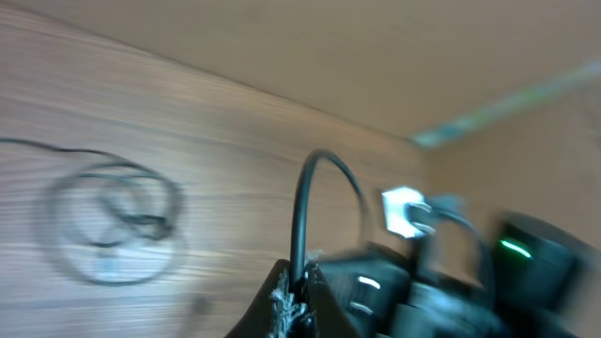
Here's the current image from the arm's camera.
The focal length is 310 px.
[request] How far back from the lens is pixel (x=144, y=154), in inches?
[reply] around 21.1 in
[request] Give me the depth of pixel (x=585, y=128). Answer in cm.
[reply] around 71.1 cm
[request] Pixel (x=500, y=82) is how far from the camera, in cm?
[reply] around 73.9 cm
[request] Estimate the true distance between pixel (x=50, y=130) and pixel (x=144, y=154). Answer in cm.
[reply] around 13.5 cm
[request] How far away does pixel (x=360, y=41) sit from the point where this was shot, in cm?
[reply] around 60.0 cm
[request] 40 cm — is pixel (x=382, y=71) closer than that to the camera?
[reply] nope
